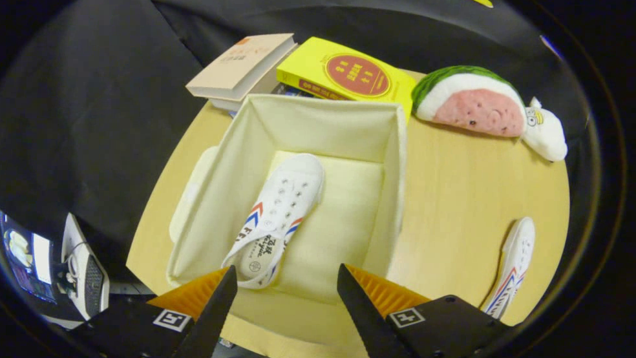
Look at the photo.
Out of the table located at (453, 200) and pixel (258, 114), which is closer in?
pixel (258, 114)
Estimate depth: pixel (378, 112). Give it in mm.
218 millimeters
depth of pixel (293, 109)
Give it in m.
0.244 meters
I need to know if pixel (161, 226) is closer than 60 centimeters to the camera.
yes
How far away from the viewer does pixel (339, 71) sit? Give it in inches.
13.9 inches
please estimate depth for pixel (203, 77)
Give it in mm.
368 millimeters
